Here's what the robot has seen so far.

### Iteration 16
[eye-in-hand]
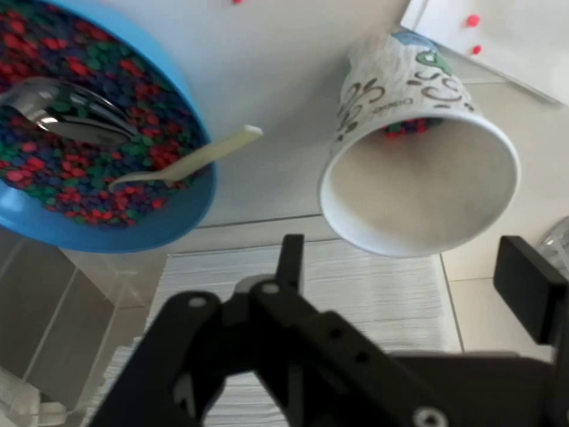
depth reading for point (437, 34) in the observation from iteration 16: 9.5 inches
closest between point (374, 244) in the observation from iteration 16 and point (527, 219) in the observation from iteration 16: point (374, 244) in the observation from iteration 16

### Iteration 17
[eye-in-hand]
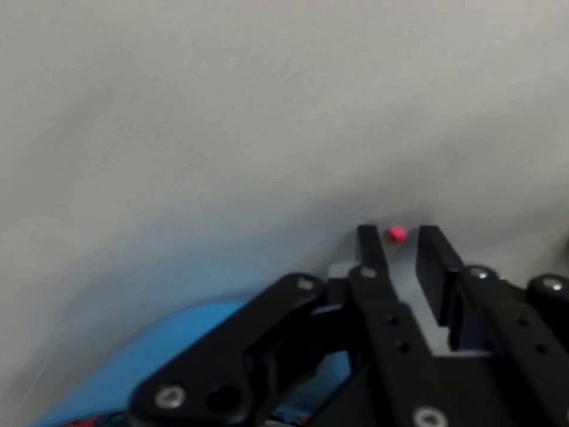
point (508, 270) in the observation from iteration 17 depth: 6.9 inches
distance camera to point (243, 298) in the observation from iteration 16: 4.8 inches
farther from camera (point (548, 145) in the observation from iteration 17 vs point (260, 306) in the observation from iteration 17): point (548, 145) in the observation from iteration 17
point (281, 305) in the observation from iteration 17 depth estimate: 4.3 inches
